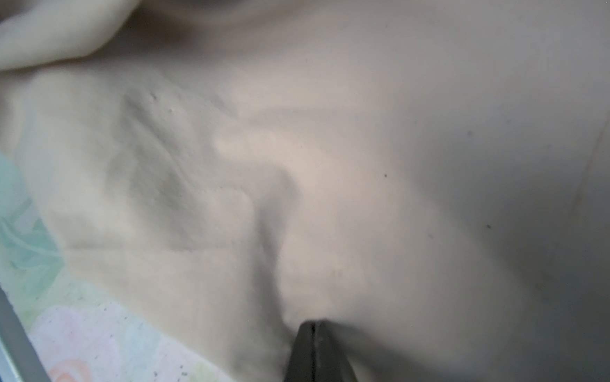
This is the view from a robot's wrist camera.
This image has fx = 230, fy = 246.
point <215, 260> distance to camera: 10 cm
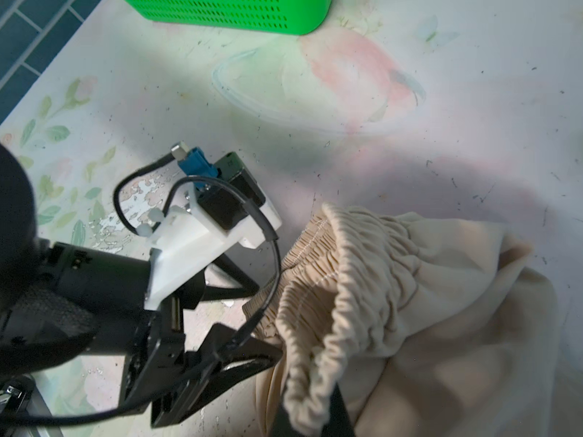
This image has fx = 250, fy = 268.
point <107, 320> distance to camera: 13 cm
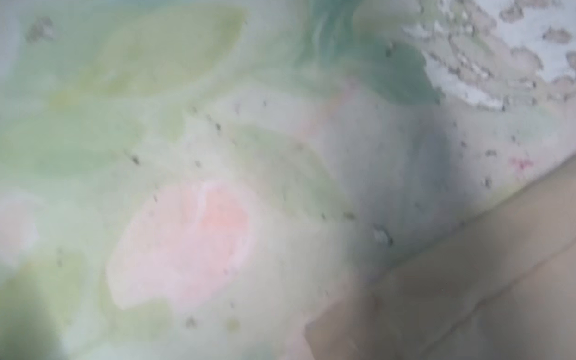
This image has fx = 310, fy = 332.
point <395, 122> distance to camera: 11 cm
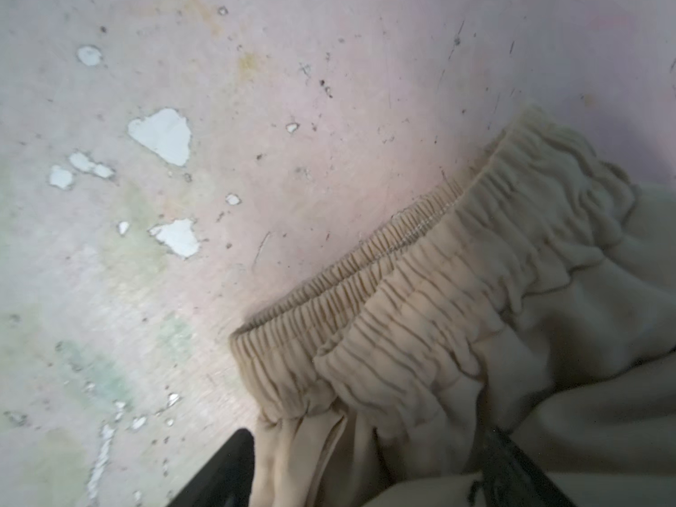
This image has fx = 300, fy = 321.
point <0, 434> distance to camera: 12 cm
